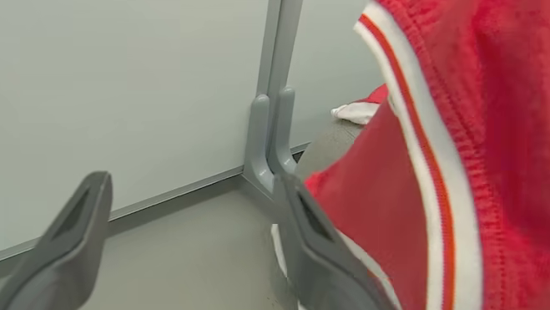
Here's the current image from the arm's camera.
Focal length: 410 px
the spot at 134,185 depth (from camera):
701 mm
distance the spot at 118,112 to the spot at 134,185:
152 mm
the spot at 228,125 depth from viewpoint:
791 mm
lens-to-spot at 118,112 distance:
612 mm
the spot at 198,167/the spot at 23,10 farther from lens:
the spot at 198,167
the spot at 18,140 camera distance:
517 mm
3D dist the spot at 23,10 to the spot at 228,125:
415 mm
